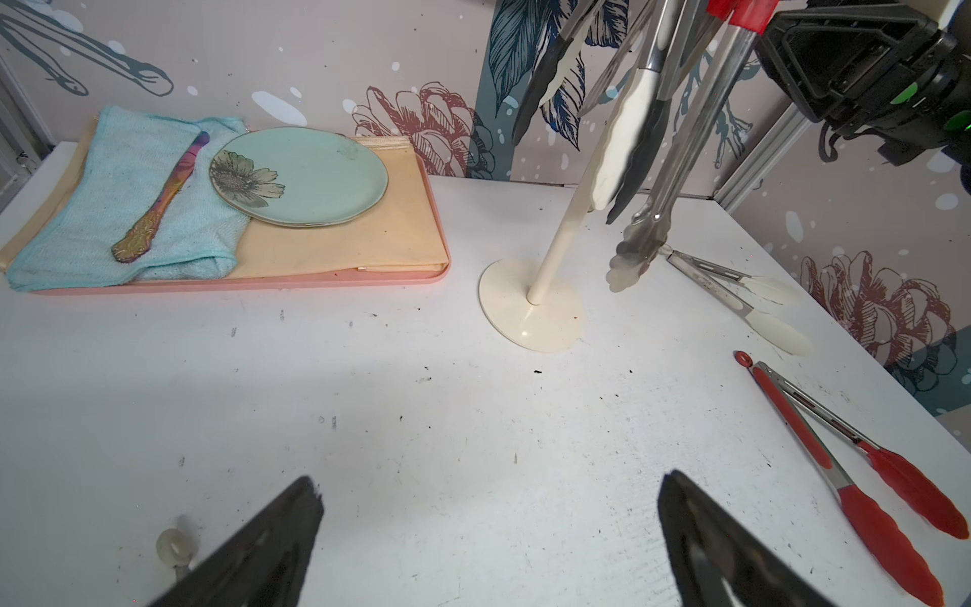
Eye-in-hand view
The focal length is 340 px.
is the pink tray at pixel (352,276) left of the jaws
(yes/no)
Answer: Yes
Teleop check — nudging the hand 10 cm forward, would it still be short of the pink tray? (yes/no)
Answer: Yes
